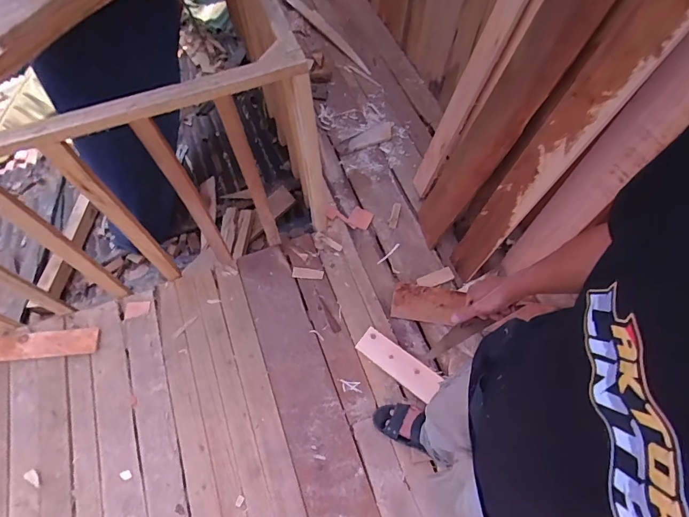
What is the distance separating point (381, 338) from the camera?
1378 mm

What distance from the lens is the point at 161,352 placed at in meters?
1.383

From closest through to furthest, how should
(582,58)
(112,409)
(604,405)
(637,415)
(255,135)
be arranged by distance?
(637,415) → (604,405) → (582,58) → (112,409) → (255,135)

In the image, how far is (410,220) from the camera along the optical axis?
156.0cm

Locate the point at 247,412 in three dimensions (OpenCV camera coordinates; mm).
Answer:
(-312, 492, 1290)

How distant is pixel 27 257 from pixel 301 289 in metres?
1.668

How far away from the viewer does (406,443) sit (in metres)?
1.216

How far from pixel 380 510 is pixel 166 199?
5.687 ft

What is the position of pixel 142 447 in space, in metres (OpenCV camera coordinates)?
(-0.638, 0.597, 1.274)

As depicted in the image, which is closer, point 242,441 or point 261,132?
point 242,441

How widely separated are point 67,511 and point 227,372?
0.583 meters

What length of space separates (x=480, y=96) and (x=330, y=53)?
105.6 centimetres

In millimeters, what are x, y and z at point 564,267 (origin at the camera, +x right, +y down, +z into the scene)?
(295, 13, 539)

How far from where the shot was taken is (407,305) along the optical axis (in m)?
1.412

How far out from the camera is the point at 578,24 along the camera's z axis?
32.04 inches

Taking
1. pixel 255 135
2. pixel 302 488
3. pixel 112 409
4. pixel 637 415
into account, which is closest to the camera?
pixel 637 415

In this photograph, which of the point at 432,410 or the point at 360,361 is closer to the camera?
the point at 432,410

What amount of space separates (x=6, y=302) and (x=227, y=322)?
52.41 inches

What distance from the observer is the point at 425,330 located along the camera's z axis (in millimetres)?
1403

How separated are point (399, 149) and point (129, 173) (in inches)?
49.86

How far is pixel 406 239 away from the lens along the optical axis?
5.006ft

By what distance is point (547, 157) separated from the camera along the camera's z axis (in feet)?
3.176
